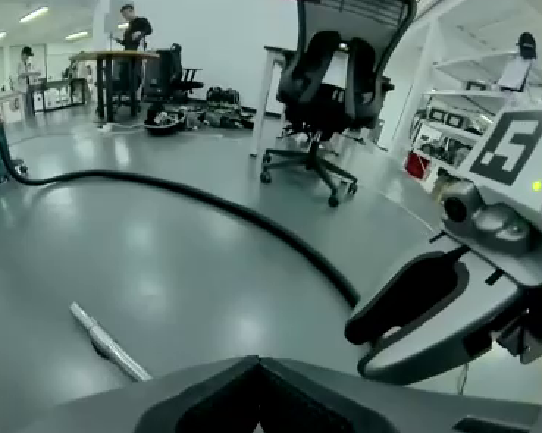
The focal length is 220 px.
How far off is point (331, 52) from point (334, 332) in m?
1.108

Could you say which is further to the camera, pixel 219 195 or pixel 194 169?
pixel 194 169

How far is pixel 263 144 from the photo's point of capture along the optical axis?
2.133 metres

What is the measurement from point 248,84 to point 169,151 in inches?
139.06

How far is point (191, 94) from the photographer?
4297mm

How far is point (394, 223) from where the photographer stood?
4.019 feet

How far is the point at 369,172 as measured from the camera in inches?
89.20

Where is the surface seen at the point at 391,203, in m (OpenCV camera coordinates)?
(0.880, -0.113, 1.547)

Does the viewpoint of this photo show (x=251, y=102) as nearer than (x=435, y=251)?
No

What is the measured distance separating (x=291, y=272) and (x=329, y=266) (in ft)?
0.413

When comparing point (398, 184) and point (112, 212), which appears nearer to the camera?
point (112, 212)

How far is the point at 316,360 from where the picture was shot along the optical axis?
1.456 ft

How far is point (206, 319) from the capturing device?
18.95 inches

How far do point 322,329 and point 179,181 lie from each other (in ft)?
3.126

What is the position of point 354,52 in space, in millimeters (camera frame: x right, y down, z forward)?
(369, -732, 865)

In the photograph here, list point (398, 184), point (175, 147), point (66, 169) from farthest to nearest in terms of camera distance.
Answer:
1. point (398, 184)
2. point (175, 147)
3. point (66, 169)

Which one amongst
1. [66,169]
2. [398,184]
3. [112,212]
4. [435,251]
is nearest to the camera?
[435,251]

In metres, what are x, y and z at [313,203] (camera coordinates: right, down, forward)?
(0.226, -0.072, 1.185)

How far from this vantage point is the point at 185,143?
1718 millimetres

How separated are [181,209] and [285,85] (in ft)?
2.511

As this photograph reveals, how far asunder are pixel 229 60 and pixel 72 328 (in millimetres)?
4971

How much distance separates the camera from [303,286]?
644mm

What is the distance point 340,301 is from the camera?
24.38 inches
